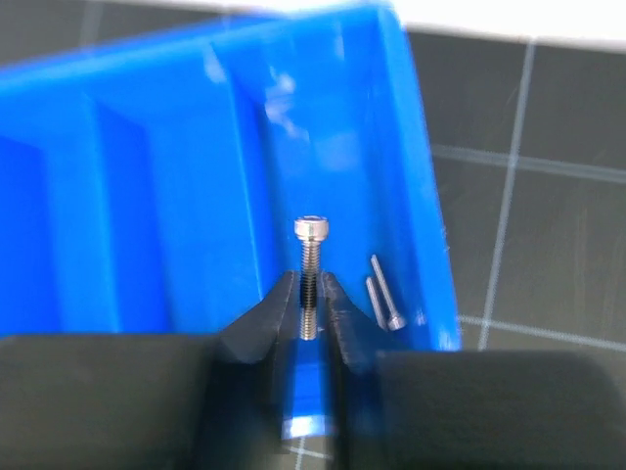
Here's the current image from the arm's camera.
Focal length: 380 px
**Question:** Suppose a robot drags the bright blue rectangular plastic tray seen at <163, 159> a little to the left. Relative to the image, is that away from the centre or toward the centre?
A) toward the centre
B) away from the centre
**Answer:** B

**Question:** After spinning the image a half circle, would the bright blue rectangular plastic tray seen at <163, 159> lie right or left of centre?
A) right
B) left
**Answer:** A

